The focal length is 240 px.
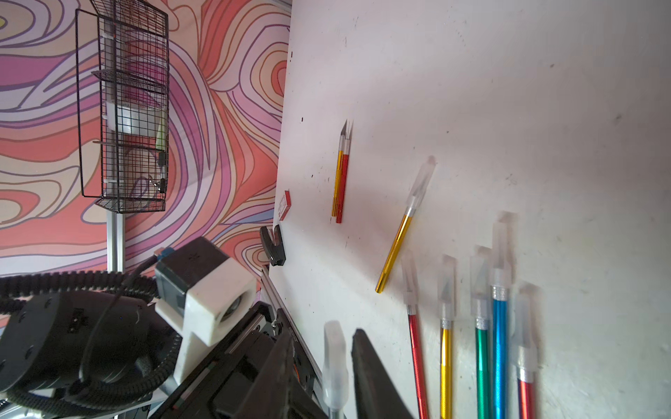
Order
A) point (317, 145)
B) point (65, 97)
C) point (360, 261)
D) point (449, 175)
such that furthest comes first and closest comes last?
point (65, 97), point (317, 145), point (360, 261), point (449, 175)

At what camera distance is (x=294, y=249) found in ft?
1.731

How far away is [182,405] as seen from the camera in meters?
0.145

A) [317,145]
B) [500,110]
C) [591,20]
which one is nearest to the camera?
[591,20]

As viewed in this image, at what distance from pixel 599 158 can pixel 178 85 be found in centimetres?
73.3

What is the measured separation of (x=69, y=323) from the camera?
0.150m

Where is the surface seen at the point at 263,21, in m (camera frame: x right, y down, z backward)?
(-0.164, -0.476, -0.636)

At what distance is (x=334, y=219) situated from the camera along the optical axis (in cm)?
37.4

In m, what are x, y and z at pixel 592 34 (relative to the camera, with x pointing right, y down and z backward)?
(0.151, -0.091, -0.132)

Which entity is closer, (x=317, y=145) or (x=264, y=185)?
(x=317, y=145)

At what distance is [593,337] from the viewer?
127 millimetres

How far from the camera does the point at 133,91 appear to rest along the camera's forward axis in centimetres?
50.4

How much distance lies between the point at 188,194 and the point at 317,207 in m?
0.410

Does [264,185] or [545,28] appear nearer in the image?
[545,28]

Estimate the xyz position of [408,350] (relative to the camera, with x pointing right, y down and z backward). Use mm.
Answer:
(84, 132, -236)

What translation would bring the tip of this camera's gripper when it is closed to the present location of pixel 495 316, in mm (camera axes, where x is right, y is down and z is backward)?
(119, 20, -69)

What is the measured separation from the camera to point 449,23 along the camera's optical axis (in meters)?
0.210

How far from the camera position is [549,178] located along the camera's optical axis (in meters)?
0.146

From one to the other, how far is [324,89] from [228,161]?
1.203 ft

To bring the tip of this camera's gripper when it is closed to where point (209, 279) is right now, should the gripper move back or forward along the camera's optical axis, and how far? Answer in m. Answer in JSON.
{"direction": "forward", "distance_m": 0.035}

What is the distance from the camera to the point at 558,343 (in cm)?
13.9

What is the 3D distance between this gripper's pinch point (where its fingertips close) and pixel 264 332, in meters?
0.128

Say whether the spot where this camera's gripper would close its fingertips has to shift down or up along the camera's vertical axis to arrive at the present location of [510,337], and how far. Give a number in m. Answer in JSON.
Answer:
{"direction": "down", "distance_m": 0.028}

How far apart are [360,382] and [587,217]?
0.503ft

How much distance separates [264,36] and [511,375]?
787 mm

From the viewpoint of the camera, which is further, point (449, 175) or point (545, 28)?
point (449, 175)

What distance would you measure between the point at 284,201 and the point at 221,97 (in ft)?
1.057
